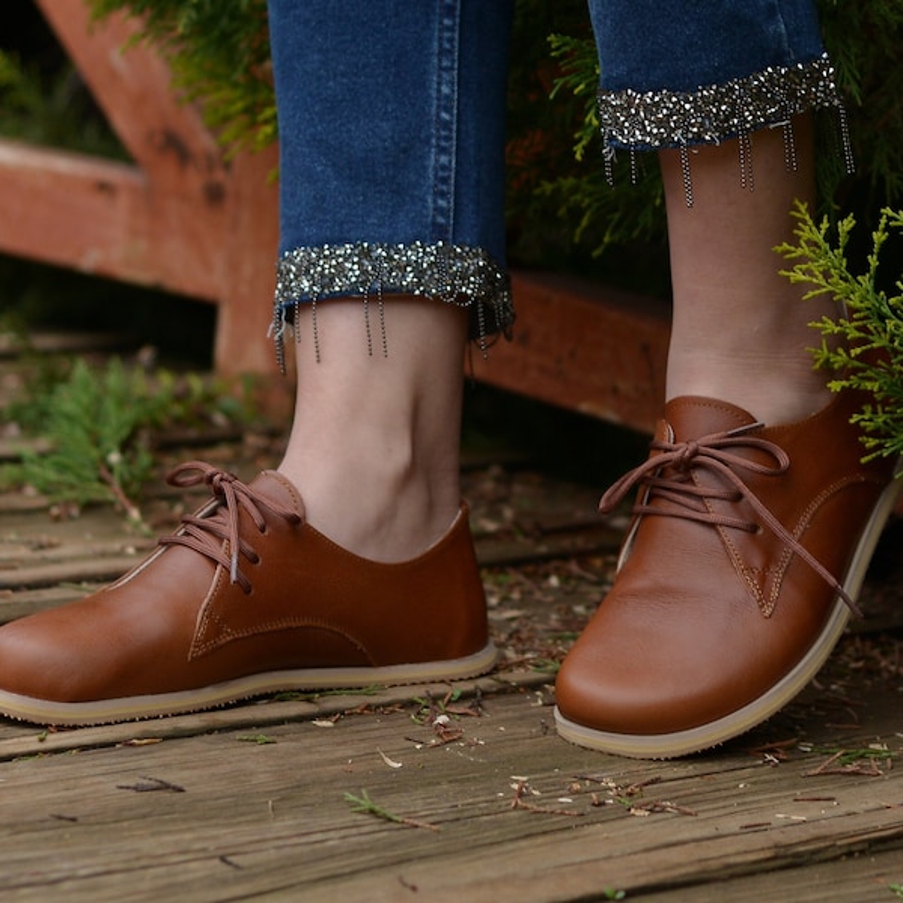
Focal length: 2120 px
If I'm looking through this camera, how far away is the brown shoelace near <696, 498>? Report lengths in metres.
Looking through the camera, the brown shoelace near <696, 498> is about 1.071 metres away.

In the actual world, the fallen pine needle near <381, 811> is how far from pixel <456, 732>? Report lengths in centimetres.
The fallen pine needle near <381, 811> and pixel <456, 732> sit about 11.7 centimetres from each other.

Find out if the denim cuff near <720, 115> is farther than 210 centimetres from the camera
no

